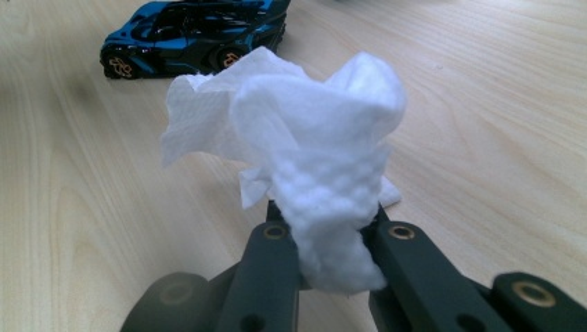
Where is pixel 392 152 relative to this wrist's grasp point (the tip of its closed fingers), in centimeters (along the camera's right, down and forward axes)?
(3.9, -1.3, 3.2)

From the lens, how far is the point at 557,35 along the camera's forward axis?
17.4cm

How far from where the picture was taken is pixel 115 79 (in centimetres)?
22.6

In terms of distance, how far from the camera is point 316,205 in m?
0.07

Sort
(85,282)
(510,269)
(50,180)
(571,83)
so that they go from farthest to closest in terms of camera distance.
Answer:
(50,180), (571,83), (85,282), (510,269)

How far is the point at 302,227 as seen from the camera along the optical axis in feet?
0.23

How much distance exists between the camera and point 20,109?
224 mm

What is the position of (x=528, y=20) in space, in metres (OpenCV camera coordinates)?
(0.147, -0.091, 0.186)

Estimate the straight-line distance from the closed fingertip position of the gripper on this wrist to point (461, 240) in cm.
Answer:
6.0

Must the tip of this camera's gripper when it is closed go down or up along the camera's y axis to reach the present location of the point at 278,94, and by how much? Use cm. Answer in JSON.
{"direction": "up", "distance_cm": 2.4}

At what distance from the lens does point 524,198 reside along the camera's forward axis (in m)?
0.12

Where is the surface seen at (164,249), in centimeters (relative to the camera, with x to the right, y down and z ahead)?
(-5.8, 3.8, 13.4)

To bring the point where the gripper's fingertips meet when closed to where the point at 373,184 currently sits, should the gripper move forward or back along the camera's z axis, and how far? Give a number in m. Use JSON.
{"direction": "back", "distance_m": 0.037}

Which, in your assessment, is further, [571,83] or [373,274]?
[571,83]

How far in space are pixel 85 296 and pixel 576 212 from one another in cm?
20.1

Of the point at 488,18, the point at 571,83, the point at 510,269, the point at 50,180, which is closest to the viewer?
the point at 510,269

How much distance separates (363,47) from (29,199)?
218 millimetres

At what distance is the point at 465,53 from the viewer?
0.583 feet

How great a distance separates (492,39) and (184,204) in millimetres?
201

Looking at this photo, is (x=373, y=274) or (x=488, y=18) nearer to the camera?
(x=373, y=274)

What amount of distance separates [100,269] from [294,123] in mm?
119

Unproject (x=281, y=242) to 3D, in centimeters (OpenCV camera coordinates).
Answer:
(-0.3, 1.8, 7.0)

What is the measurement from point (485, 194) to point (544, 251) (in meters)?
0.03

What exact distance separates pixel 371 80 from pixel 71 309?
0.483 feet

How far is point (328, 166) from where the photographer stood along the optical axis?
7.3 centimetres

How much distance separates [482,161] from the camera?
13.4cm
